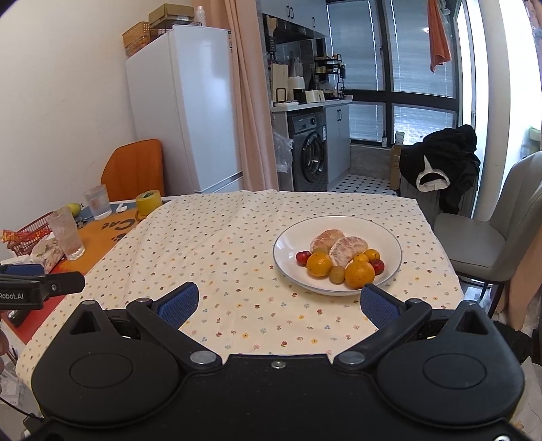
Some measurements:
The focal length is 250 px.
**Relative to the camera, is point 375,240 farther off than the fridge at 189,111?**
No.

**Estimate how far the fruits at 340,259 lies from the white shallow ceramic bowl at 389,237 in the physical scene. Use centimetres.**
9.6

**Estimate the distance from the camera to the cream flower-print cloth at 237,237. Use centimetres.**
51.0

**Estimate how far from the lens the white shallow ceramic bowl at 389,237 is. Use centimetres.**
40.0

**Tell me the distance between the camera and the fruits at 340,259. Use centimetres.**
39.2

**Out of point 377,75 and point 150,220, which is closer in?**
point 150,220

**Check if point 463,201 is closer to camera than point 299,10.**
Yes.

